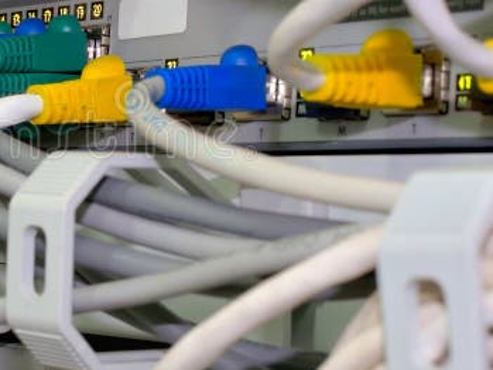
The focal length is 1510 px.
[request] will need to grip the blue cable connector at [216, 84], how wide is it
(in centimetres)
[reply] 1.5 centimetres
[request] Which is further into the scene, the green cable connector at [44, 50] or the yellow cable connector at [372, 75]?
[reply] The green cable connector
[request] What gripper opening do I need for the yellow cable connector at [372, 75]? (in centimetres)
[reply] 1.6 centimetres
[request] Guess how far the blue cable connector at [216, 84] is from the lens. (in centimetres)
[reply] 37.6 centimetres
